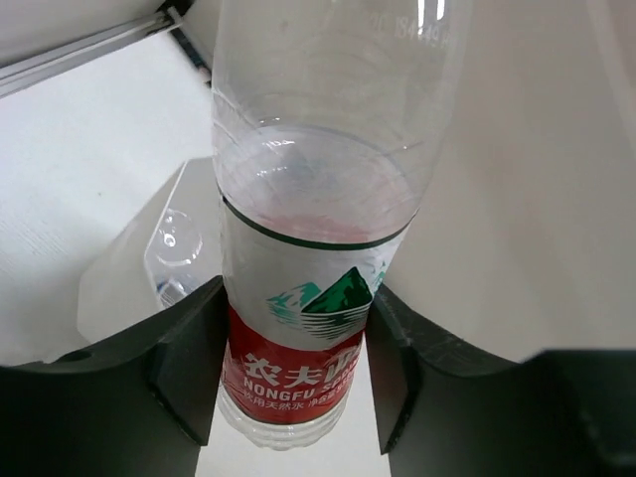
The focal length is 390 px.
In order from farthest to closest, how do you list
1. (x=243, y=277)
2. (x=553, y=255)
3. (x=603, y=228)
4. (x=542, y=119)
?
1. (x=553, y=255)
2. (x=603, y=228)
3. (x=542, y=119)
4. (x=243, y=277)

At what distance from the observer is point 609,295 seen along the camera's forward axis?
25.40 inches

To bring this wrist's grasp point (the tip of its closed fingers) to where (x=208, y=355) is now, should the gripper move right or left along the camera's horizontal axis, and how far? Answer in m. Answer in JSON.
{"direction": "left", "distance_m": 0.025}

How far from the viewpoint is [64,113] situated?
512mm

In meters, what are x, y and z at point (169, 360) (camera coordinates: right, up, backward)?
(-0.031, -0.026, -0.085)

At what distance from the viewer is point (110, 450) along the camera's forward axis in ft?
0.21

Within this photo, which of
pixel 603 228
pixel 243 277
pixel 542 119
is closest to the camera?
pixel 243 277

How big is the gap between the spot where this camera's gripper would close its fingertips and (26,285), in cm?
43.4

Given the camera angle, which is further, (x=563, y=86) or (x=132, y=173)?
(x=132, y=173)

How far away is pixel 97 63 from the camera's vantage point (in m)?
0.56

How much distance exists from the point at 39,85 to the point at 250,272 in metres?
0.56

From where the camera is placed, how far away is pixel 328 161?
0.10 metres

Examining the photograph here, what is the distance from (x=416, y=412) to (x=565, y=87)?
1.862ft

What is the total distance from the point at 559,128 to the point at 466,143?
0.405 feet

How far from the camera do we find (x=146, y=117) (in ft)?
1.95

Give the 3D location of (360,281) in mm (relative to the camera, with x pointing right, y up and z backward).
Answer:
(14, -11, -111)

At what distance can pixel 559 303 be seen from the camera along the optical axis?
703mm

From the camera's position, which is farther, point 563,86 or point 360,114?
point 563,86

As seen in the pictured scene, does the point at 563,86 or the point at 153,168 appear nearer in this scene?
the point at 563,86

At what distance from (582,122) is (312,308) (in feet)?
1.85

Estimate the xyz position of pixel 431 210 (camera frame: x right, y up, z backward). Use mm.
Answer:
(220, 58, -707)

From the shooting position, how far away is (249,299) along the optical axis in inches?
4.55

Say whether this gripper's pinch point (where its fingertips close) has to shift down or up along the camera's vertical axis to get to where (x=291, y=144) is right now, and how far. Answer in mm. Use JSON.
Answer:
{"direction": "up", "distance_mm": 41}

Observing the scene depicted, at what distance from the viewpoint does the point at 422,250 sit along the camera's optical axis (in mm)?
779

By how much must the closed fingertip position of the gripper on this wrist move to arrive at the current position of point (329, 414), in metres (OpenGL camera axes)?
(0.013, -0.050, 0.000)

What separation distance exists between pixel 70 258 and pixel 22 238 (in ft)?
0.18

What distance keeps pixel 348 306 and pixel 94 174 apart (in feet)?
1.71
